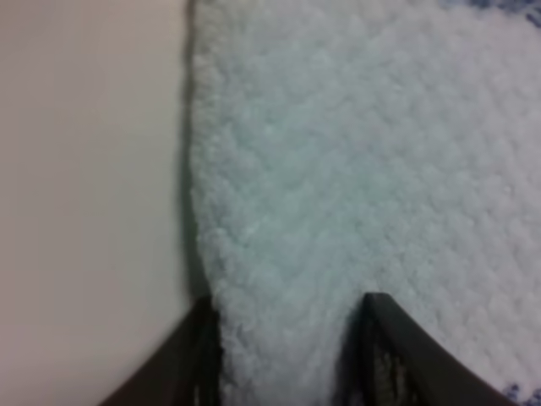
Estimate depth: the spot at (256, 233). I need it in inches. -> About 4.3 in.
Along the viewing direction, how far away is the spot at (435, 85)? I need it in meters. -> I'd say 0.123 m.
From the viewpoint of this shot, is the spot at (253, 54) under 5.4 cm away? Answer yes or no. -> No
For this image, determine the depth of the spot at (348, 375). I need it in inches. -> The camera is 4.5 in from the spot at (348, 375).
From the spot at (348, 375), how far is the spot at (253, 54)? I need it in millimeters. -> Looks like 73 mm.
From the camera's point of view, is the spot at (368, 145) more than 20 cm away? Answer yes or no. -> No
